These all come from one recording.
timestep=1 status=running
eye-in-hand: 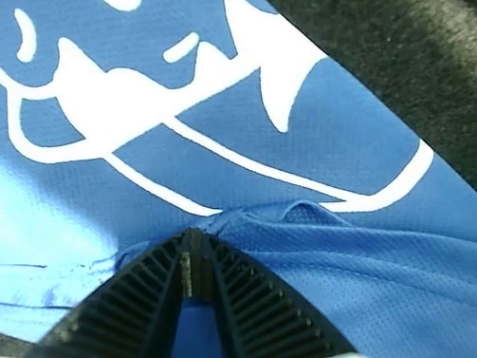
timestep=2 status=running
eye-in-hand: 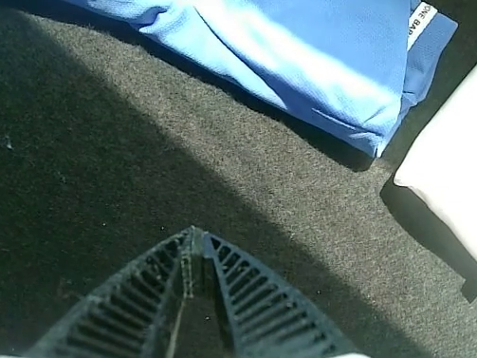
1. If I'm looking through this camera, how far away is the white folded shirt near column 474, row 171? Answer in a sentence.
Relative to the camera, the white folded shirt near column 474, row 171 sits at a depth of 282 millimetres.
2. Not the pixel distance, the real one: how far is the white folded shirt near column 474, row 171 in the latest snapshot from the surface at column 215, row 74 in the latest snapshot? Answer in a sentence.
Between the white folded shirt near column 474, row 171 in the latest snapshot and the surface at column 215, row 74 in the latest snapshot, the distance is 174 millimetres.
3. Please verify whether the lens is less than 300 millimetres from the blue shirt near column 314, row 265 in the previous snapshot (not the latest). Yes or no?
Yes.
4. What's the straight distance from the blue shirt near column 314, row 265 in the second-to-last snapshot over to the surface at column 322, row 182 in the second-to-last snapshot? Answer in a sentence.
The estimated distance from the surface at column 322, row 182 in the second-to-last snapshot to the blue shirt near column 314, row 265 in the second-to-last snapshot is 26 millimetres.
